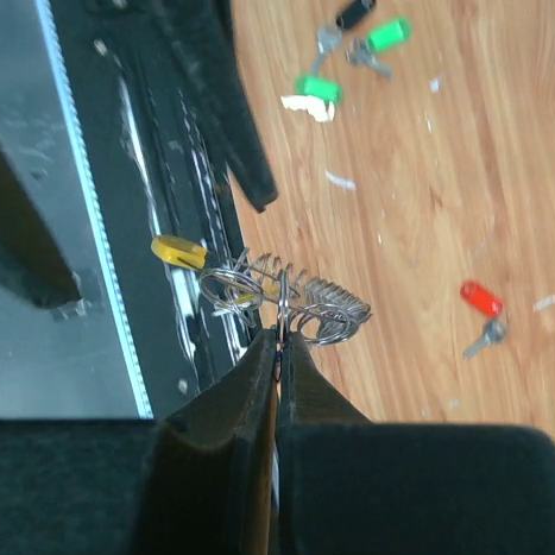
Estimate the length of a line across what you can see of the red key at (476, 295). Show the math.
Physical span ≈ 4.8 cm
Edge pixels: (462, 284), (499, 312)
Span in the image = √((499 - 462)² + (312 - 284)²) = 46 px
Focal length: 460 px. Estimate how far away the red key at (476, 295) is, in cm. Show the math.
Distance from the camera = focal length · physical span / span in the image = 460 · 4.8 / 46 = 48.0 cm
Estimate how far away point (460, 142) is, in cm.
47.2
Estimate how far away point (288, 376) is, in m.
0.103
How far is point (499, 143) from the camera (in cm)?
47.3
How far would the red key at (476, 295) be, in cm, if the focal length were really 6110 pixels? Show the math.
Distance from the camera = focal length · physical span / span in the image = 6110 · 4.8 / 46 = 637.6 cm
